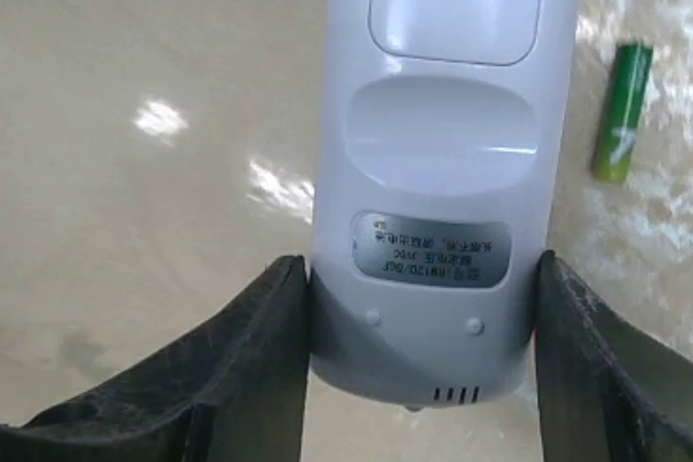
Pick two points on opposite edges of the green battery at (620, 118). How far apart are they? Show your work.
True span ≈ 4.2 cm
Opposite edges: (607, 181), (637, 42)
Span in the image = sqrt((637 - 607)^2 + (181 - 42)^2) = 142 px
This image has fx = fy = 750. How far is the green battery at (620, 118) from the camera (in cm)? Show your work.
Depth = focal length * true span / span in the image = 750 * 4.2 / 142 = 22.2 cm
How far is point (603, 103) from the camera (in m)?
0.234
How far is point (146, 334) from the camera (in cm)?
26.2
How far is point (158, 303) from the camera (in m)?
0.260
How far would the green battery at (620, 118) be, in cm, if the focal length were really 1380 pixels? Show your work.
Depth = focal length * true span / span in the image = 1380 * 4.2 / 142 = 40.8 cm
